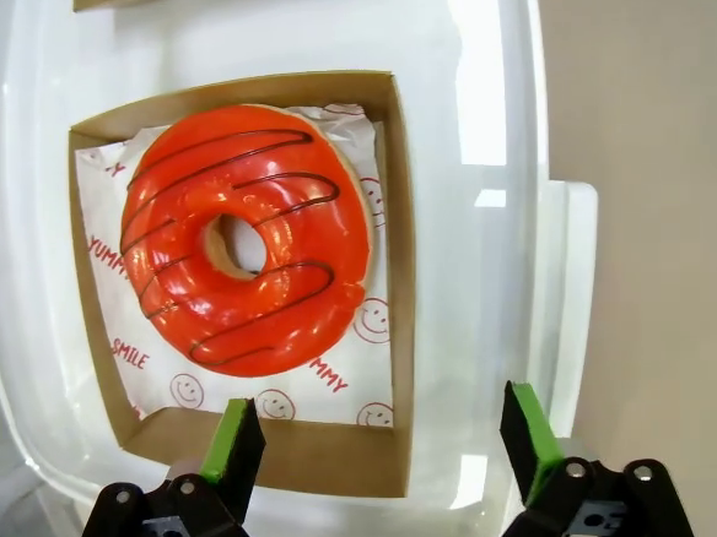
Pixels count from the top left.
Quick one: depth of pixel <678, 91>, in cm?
Its depth is about 13.2 cm.
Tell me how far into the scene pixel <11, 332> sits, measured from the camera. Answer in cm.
It's 20.9 cm away.
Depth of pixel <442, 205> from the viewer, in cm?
Roughly 15.1 cm.
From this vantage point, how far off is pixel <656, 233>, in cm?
The camera is 14.5 cm from pixel <656, 233>.
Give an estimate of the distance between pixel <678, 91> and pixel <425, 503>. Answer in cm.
20.2 cm
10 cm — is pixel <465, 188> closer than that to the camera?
No.
